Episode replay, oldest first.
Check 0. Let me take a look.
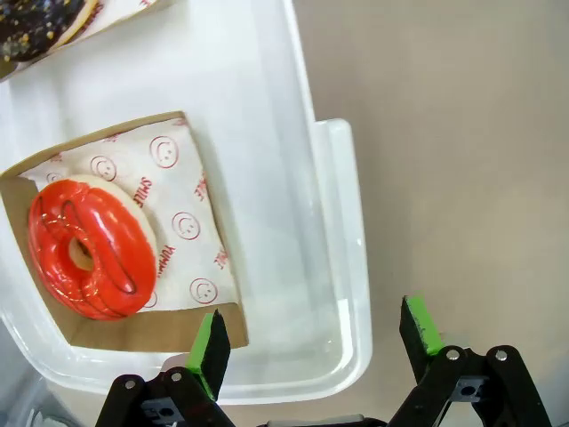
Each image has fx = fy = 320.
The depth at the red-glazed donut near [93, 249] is 0.154 meters.
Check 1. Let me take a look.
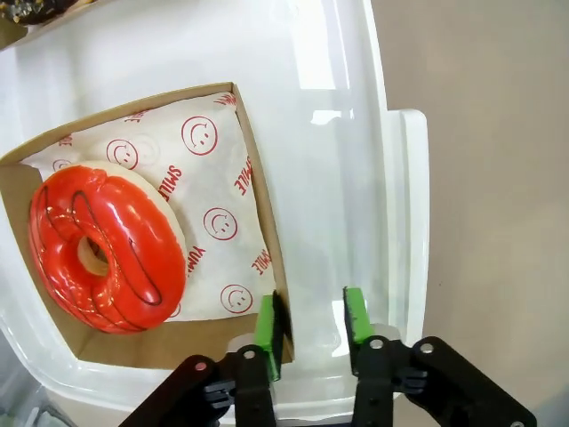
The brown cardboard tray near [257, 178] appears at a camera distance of 0.139 meters.
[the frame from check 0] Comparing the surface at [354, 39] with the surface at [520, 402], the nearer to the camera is the surface at [520, 402].
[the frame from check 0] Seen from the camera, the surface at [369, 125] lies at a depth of 0.168 meters.
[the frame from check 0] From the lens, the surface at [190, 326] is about 0.194 meters away.
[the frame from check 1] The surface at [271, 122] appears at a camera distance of 0.137 meters.
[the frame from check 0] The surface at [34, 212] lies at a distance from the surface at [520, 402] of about 0.235 meters.
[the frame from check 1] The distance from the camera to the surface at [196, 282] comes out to 0.166 meters.
